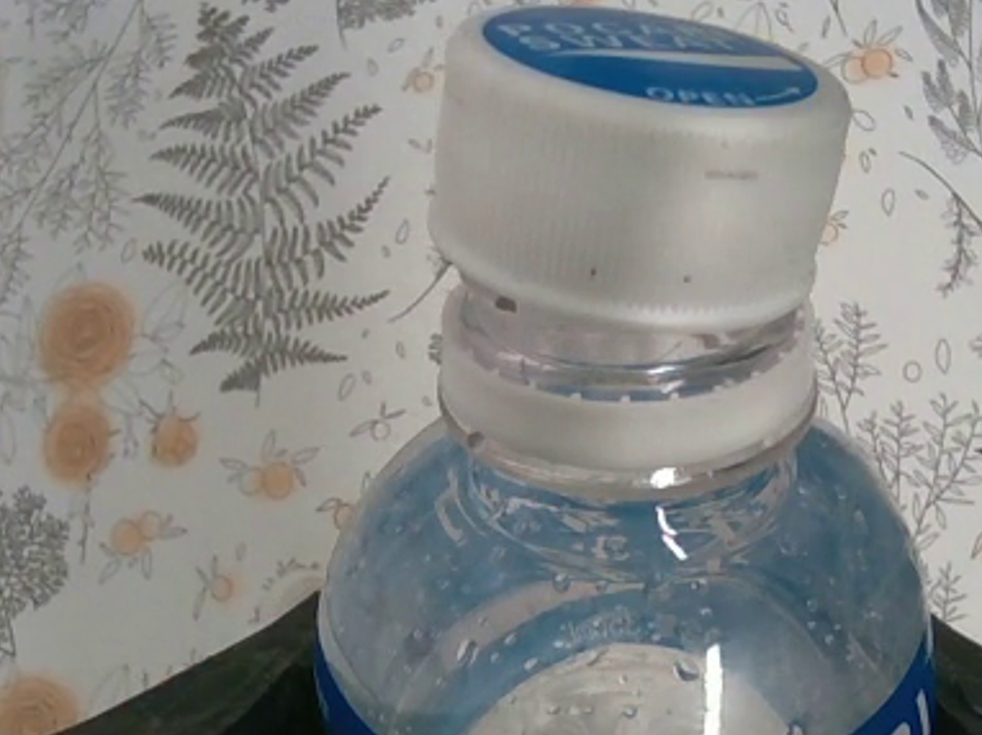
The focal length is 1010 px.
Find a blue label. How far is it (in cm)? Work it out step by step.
Location: (613, 50)
Opposite edges: (483, 30), (816, 83)
Apparent size = sqrt((816 - 483)^2 + (83 - 30)^2) = 337 px
Actual size ≈ 2.3 cm
Depth = focal length * actual size / apparent size = 1010 * 2.3 / 337 = 6.9 cm
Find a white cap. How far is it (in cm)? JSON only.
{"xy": [636, 165], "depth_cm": 6.3}
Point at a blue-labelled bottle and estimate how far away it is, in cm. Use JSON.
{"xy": [625, 628], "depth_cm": 8.1}
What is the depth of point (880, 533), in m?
0.10
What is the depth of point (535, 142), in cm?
6.5
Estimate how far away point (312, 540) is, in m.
0.35
